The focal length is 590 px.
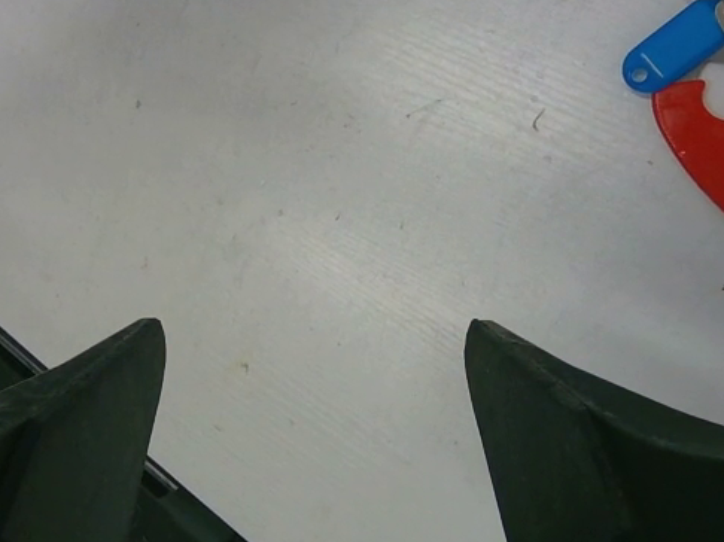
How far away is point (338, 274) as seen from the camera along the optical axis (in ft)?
1.115

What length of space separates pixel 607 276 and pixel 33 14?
428 millimetres

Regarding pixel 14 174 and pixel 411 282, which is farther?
pixel 14 174

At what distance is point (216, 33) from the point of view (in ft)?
1.164

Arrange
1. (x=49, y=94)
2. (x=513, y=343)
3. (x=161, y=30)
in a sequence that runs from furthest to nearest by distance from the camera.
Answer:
(x=49, y=94) → (x=161, y=30) → (x=513, y=343)

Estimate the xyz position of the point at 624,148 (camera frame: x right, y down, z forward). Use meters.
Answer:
(0.121, -0.057, 0.277)

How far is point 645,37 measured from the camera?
10.30 inches

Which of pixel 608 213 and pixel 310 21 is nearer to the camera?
pixel 608 213

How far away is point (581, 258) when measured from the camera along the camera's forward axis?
0.289m

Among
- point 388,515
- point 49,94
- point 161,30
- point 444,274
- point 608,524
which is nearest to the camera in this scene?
point 608,524

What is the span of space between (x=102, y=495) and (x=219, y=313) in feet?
0.903

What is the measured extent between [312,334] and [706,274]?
0.204m

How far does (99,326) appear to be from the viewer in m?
0.419

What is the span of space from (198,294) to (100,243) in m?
0.093

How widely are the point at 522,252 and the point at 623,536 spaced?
233mm

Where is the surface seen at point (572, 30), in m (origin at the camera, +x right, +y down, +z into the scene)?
(0.099, -0.114, 0.280)

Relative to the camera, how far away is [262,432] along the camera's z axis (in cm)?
37.2

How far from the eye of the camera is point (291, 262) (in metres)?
0.351

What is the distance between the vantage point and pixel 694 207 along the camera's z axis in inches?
10.60

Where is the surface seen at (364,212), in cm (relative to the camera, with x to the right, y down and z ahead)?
(0.1, -3.3, 33.0)

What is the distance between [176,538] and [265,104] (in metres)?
0.307

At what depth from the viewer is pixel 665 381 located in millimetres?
281

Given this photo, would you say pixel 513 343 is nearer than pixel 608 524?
No
